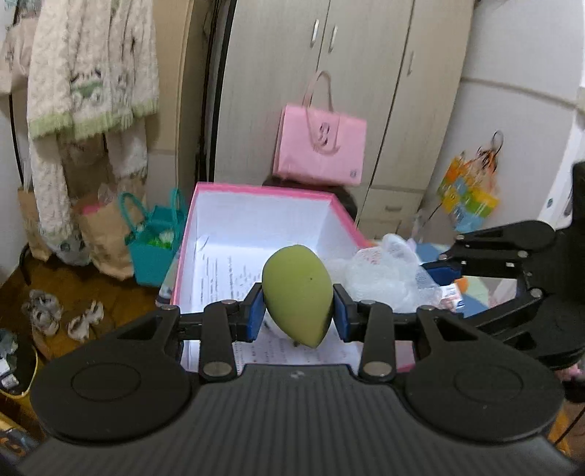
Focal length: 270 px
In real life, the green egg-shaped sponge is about 5 cm long.
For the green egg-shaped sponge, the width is 3 cm.
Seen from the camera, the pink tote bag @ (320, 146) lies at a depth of 94 cm.
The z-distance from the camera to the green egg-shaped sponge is 13 cm.
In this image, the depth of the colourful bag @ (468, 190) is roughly 88 cm.
